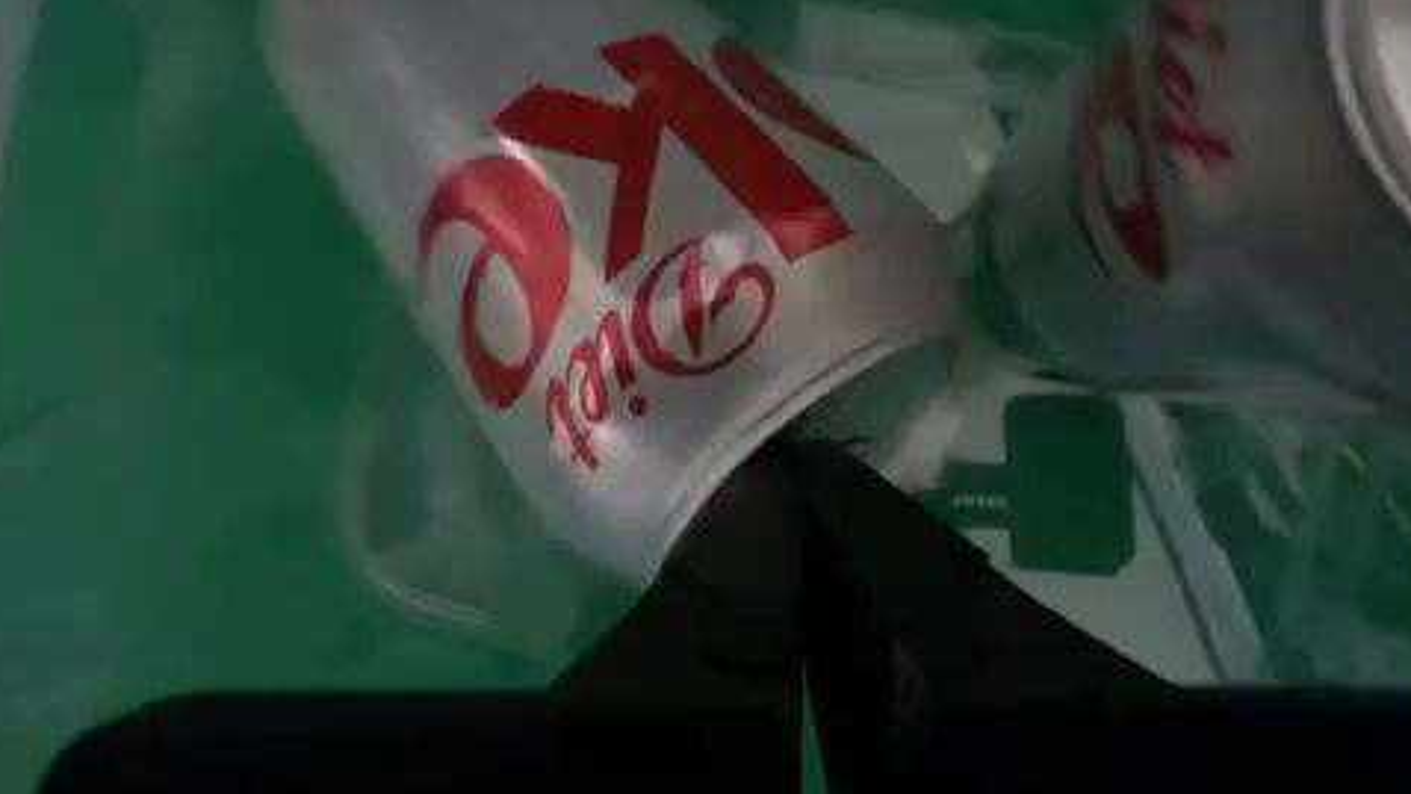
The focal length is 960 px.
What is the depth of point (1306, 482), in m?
0.185
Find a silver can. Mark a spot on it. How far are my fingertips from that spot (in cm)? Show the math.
Where the fingertips would meet: at (783, 490), depth ~ 11.0 cm
Silver can: at (659, 249), depth ~ 10.3 cm
Forward = object depth - fingertip depth = 10.3 - 11.0 = -0.7 cm
Right of the fingertips ~ -1.4 cm
Down from the fingertips ~ -2.7 cm
Total distance = sqrt(forward**2 + right**2 + down**2) = sqrt((-0.7)**2 + (-1.4)**2 + (-2.7)**2) = 3.1 cm
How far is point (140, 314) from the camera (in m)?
0.226
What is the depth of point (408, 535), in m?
0.213
